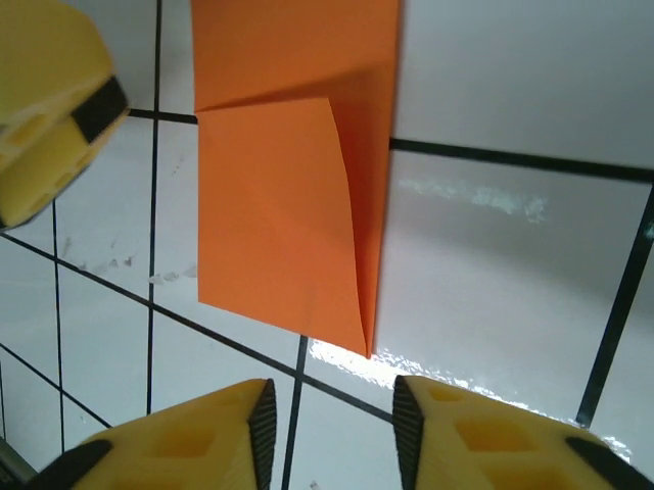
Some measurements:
Question: Which object, point (437, 415) or point (439, 127), has more distance to the camera?
Answer: point (439, 127)

Question: Please report the distance between the lens and point (338, 364). Report lengths in cm.
Answer: 16.2

Question: Depth of point (223, 228) from the viewer (cm)?
Answer: 18.4

Question: Compute the depth of point (143, 190) in camera coordinates. Report lengths in cm.
Answer: 21.0

